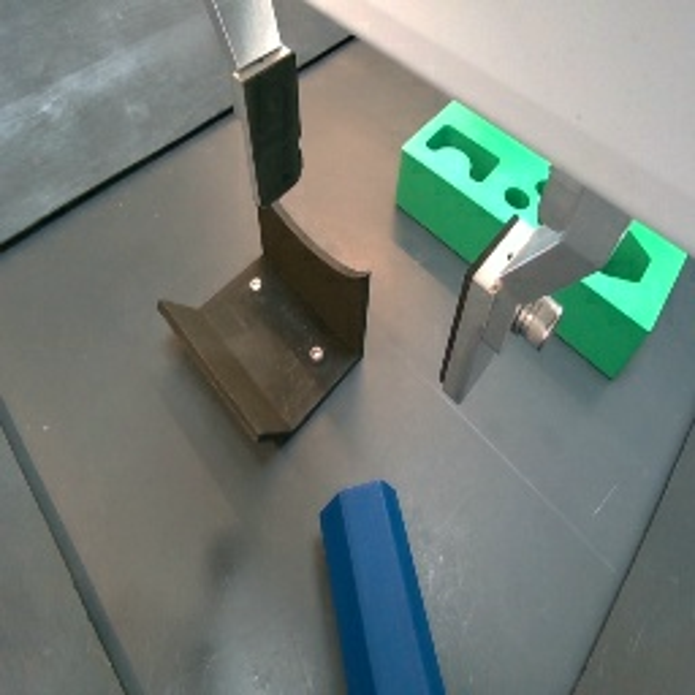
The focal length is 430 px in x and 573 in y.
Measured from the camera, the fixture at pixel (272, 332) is 0.344 m away.
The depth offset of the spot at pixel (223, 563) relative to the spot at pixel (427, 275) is -0.116 m.
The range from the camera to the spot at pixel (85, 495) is 0.288 m.
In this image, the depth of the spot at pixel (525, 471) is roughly 0.303 m.
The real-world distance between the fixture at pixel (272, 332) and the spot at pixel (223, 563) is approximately 0.136 m.
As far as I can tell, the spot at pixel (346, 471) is 0.301 m from the camera.
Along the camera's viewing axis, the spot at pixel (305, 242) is 0.320 m out.
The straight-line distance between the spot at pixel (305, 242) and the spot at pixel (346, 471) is 0.130 m.
